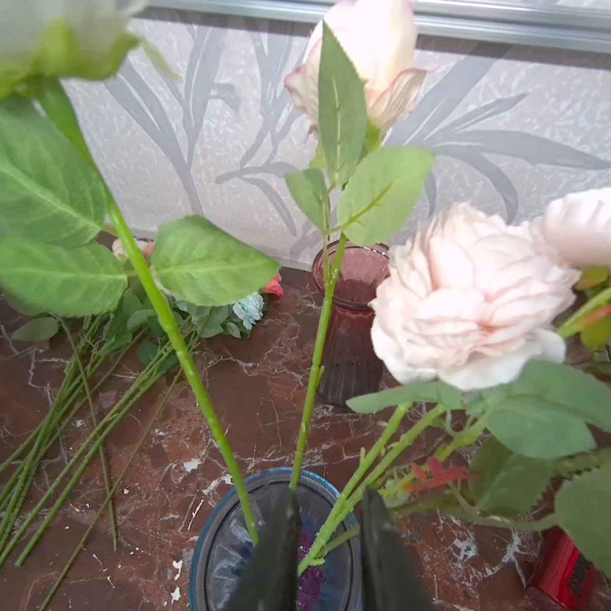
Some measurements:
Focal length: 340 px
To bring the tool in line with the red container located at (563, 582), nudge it right.
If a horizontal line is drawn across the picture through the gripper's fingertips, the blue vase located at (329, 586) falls below it.
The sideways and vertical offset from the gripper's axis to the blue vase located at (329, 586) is 0.5 cm right and 15.4 cm down.
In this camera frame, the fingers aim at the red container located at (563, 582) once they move down.
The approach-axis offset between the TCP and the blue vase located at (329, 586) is 5.7 cm.
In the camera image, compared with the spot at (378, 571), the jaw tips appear higher.
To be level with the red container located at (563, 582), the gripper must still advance 12.6 cm.
